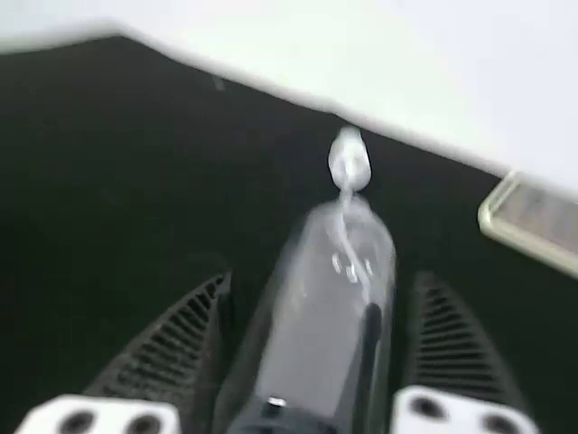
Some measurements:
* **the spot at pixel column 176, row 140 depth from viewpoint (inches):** 11.1
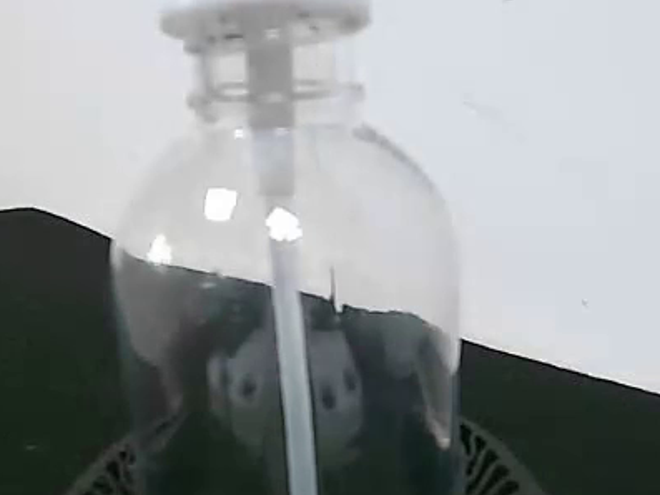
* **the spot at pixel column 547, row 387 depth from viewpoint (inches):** 11.5
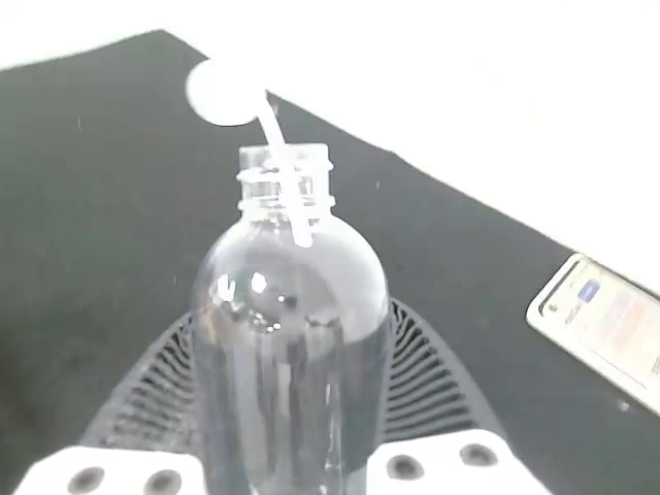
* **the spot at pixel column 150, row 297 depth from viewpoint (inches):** 10.2
